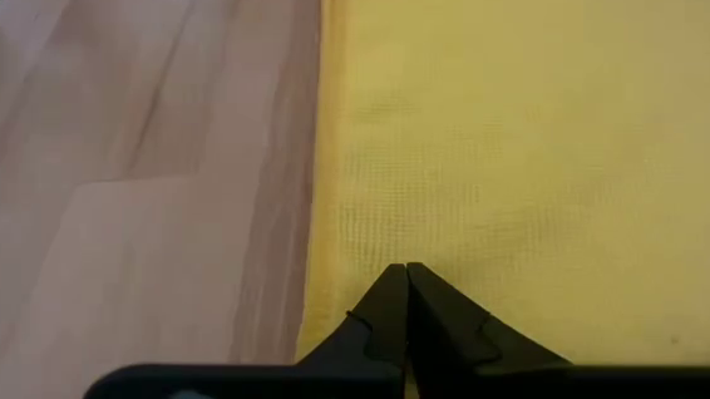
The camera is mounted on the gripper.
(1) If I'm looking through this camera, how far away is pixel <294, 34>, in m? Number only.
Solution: 0.170
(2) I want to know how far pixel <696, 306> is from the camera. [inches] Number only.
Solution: 3.9
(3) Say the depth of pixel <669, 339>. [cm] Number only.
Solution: 9.6
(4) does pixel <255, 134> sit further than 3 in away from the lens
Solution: yes
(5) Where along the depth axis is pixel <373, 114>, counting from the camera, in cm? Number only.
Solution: 14.1
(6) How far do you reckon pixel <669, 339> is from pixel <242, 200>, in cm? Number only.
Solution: 12.5
